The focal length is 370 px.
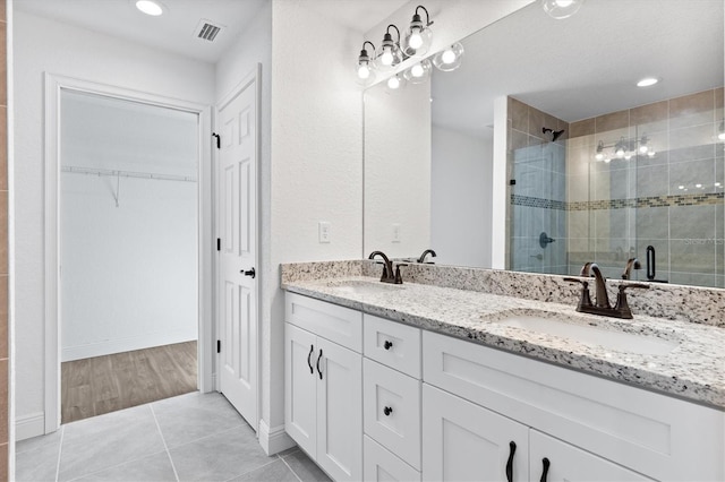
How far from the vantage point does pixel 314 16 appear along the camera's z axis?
6.81 ft

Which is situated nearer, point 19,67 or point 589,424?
point 589,424

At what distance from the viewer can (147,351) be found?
11.6 ft

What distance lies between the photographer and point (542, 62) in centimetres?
150

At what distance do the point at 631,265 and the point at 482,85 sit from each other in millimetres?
1009

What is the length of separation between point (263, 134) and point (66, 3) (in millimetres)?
1307

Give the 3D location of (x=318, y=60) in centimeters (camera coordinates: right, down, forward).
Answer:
(-25, -104, 211)

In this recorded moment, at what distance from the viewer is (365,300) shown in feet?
4.66

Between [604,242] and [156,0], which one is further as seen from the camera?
[156,0]

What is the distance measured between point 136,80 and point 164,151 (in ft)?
4.67

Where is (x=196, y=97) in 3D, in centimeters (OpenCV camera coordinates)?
(-120, -104, 266)

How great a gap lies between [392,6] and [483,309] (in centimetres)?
173

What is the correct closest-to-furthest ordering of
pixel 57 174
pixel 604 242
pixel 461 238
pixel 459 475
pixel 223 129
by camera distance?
pixel 459 475 < pixel 604 242 < pixel 461 238 < pixel 57 174 < pixel 223 129

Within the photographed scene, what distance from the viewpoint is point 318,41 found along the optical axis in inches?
82.8

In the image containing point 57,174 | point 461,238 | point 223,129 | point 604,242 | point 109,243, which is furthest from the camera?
point 109,243

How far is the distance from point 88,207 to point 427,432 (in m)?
3.68

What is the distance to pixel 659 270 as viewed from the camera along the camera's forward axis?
116 cm

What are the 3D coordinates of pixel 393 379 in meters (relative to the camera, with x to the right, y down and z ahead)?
(0.11, 0.48, 1.26)

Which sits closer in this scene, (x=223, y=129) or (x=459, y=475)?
(x=459, y=475)

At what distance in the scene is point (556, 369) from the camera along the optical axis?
0.83 m

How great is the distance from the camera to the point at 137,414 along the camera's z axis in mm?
2334

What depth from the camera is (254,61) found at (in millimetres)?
2141

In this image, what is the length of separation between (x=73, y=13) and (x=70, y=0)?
0.45ft
